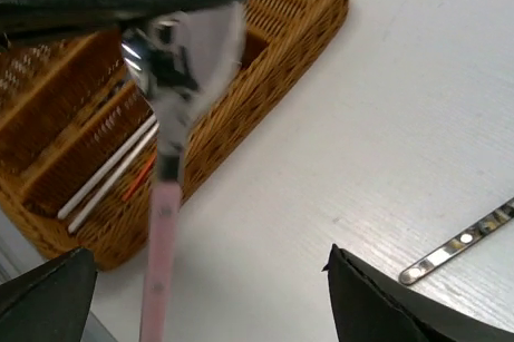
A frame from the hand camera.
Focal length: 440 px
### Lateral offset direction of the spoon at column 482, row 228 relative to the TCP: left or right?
Right

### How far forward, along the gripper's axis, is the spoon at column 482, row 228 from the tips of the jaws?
117mm

